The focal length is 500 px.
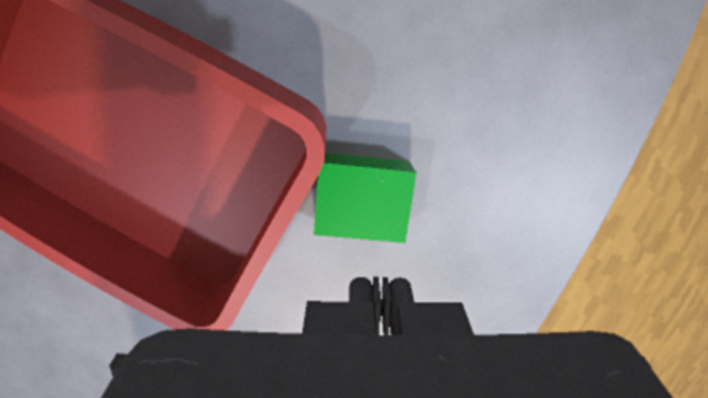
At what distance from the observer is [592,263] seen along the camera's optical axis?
50.20 inches

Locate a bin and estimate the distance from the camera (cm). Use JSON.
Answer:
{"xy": [117, 143], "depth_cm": 26.9}

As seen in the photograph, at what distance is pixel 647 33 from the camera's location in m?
0.26

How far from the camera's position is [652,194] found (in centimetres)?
121.6

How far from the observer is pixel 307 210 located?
289mm

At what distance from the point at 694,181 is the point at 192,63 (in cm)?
145.0

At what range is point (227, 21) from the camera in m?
0.25

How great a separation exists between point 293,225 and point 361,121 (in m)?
0.07

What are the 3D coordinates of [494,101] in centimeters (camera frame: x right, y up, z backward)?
(7.9, 5.6, -27.2)

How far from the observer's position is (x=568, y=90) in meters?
0.27

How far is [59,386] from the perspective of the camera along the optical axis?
32.6 cm

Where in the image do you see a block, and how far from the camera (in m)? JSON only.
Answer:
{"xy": [364, 199], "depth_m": 0.262}

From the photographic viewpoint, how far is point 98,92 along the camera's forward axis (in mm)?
259

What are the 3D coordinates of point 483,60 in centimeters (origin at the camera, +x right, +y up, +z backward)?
(7.2, 7.8, -26.5)
